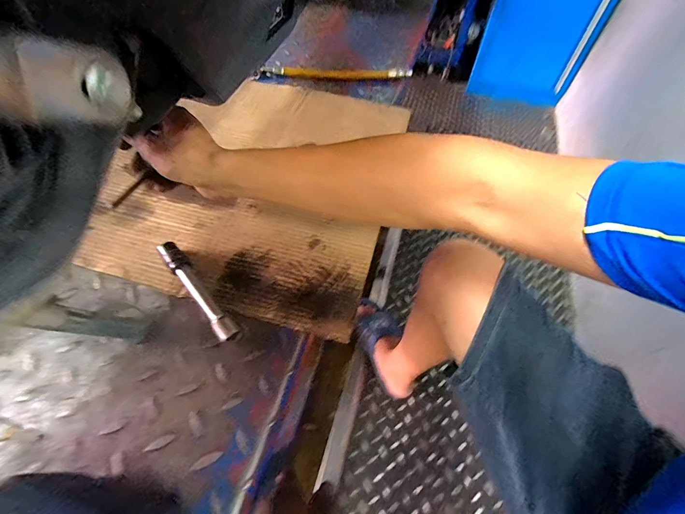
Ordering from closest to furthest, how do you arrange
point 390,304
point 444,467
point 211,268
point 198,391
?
point 198,391 < point 211,268 < point 444,467 < point 390,304

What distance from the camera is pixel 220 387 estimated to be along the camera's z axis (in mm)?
320

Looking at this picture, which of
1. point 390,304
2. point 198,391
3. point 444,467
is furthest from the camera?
point 390,304

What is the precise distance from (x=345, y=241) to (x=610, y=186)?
26.2cm

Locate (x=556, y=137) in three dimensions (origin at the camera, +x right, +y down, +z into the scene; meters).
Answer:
(1.013, -0.563, 1.561)

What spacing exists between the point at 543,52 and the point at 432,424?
162.7 centimetres

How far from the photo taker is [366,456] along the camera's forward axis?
0.800 meters

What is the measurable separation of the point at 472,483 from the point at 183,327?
77.6 cm

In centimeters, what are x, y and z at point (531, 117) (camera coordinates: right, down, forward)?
(91.2, -67.6, 159.6)

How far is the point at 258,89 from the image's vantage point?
59.2 centimetres

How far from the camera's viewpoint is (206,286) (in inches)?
14.59

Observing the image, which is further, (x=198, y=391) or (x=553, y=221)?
(x=198, y=391)

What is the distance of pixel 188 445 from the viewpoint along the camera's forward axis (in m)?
0.290

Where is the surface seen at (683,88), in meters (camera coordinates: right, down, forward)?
(1.274, -0.631, 1.234)

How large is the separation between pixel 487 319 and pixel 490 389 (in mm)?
94

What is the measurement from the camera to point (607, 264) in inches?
8.71

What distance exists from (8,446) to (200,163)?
11.99 inches

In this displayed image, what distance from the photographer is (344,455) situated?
0.796 metres

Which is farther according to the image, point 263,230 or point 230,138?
point 230,138

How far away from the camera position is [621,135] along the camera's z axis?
145.9 centimetres

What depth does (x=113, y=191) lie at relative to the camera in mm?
441

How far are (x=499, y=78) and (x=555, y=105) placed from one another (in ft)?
0.973

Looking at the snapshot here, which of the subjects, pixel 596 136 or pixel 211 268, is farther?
pixel 596 136
